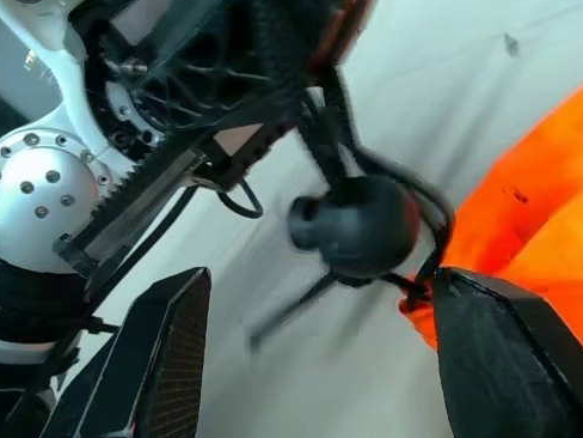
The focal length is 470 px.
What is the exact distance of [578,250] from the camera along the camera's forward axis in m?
0.133

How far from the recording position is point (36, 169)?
201 millimetres

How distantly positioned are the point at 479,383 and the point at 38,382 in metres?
0.236

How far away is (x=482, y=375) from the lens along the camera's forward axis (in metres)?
0.076

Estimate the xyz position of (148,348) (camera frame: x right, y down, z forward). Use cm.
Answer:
(-2.0, 1.9, 6.6)

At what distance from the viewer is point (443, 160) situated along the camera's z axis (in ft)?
0.979

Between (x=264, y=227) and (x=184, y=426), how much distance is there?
34.7 centimetres

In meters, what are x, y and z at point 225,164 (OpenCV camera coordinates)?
(-0.020, -0.016, 0.144)

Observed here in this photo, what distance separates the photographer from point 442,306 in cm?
9.5

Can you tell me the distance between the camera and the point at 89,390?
0.061 meters

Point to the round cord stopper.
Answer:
[358,226]

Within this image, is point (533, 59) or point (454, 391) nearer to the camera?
point (454, 391)

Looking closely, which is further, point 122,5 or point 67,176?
point 67,176

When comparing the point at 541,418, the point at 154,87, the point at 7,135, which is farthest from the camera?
the point at 7,135

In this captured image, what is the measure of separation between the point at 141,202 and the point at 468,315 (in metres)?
0.094

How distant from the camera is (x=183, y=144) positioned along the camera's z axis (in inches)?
5.28

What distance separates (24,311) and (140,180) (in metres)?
0.136

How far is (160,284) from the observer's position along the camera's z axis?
0.281ft
